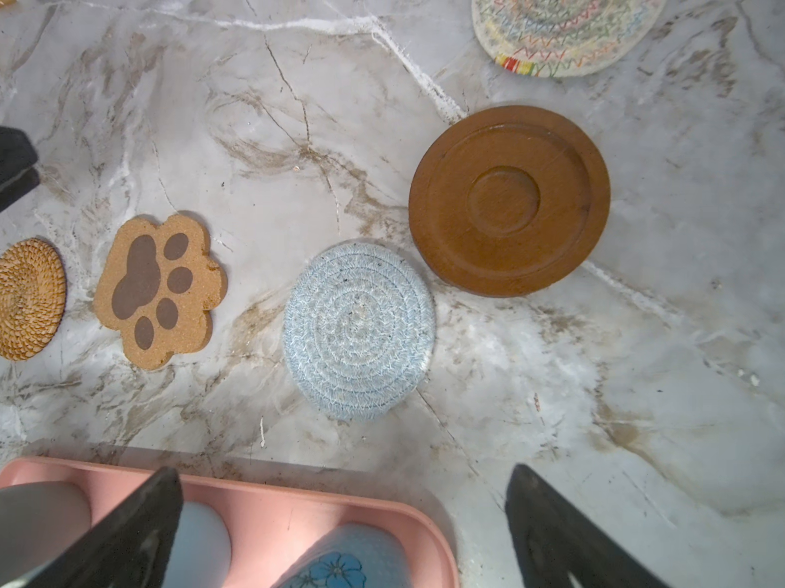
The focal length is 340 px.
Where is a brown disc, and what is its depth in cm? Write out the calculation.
Position in the image: (509, 202)
Opposite edges: (462, 120), (555, 281)
Size in the image = √((555 - 462)² + (281 - 120)²) = 186 px
True size ≈ 10.7 cm
Distance from the camera = focal length × true size / size in the image = 340 × 10.7 / 186 = 19.6 cm
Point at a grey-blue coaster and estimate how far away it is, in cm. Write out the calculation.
Position in the image: (359, 312)
Opposite edges: (284, 330), (434, 330)
Size in the image = 434 - 284 = 150 px
True size ≈ 10.1 cm
Distance from the camera = focal length × true size / size in the image = 340 × 10.1 / 150 = 22.9 cm
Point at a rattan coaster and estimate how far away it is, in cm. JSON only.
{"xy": [23, 310], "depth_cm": 31.3}
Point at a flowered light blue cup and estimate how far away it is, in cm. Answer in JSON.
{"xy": [356, 562], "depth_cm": 15.1}
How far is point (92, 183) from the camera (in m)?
0.314
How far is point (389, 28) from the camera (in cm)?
24.5
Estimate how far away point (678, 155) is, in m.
0.186
